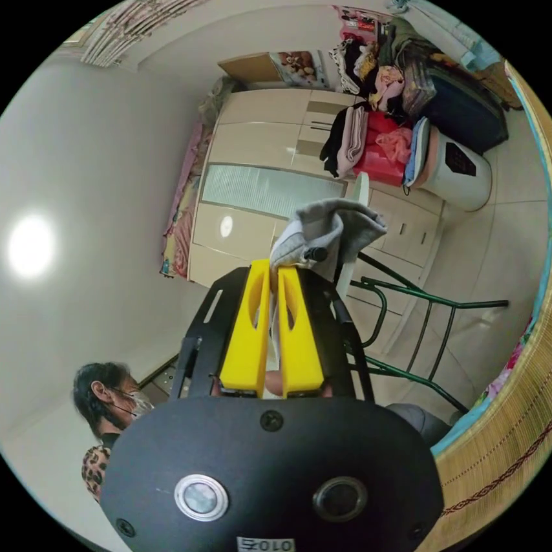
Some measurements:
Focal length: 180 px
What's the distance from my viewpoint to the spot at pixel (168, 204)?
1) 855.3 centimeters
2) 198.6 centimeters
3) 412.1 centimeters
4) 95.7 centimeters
2

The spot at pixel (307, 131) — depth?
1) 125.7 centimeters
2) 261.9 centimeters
1

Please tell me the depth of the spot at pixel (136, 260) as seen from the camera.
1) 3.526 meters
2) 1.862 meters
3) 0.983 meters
2

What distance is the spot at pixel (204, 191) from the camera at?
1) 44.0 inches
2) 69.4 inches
2

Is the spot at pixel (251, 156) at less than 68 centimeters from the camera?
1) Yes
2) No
2

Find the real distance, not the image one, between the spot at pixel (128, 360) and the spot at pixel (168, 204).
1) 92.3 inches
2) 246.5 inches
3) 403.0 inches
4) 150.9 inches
1

